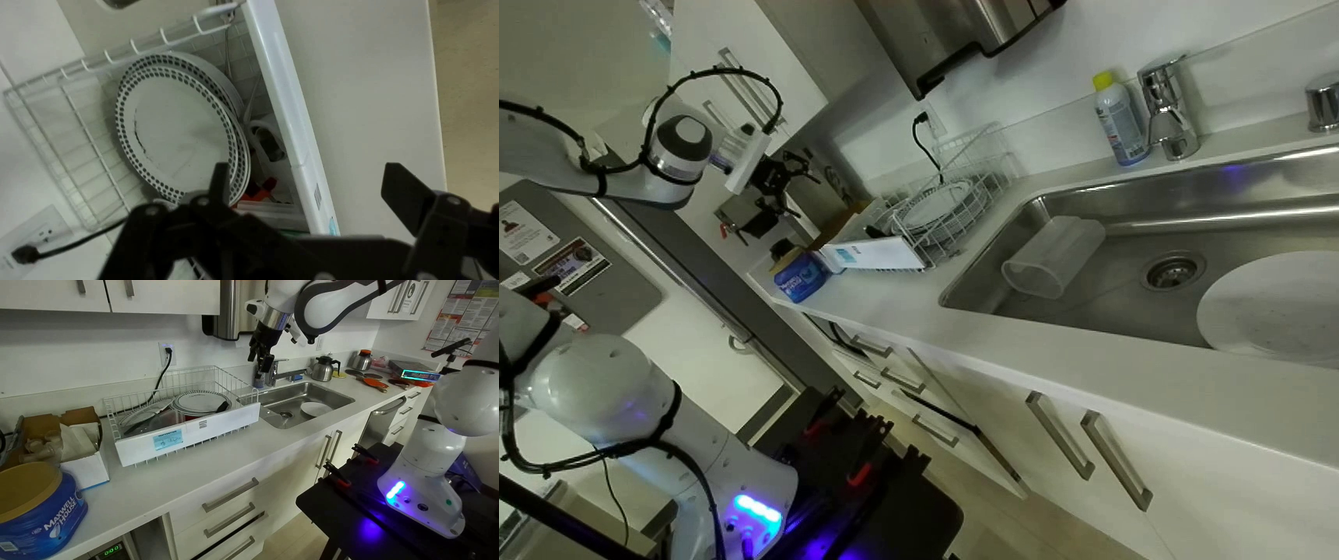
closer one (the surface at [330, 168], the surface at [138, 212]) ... The surface at [138, 212].
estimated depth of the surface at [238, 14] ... 33 cm.
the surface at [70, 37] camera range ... 57 cm.
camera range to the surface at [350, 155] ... 49 cm.
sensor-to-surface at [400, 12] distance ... 38 cm.
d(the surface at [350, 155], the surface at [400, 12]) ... 23 cm.
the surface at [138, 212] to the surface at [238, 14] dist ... 28 cm.
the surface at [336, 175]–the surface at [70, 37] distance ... 59 cm.
